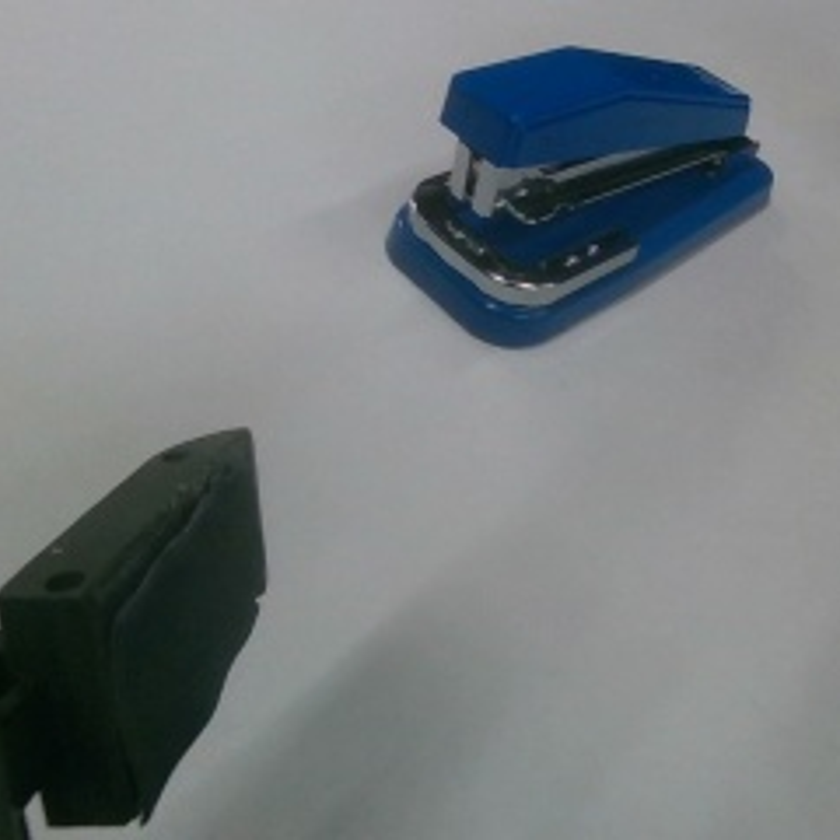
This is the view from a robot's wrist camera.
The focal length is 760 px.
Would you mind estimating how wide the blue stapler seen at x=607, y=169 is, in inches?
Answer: Around 2.7 in across.
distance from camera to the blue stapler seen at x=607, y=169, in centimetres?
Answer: Roughly 21.1 cm.
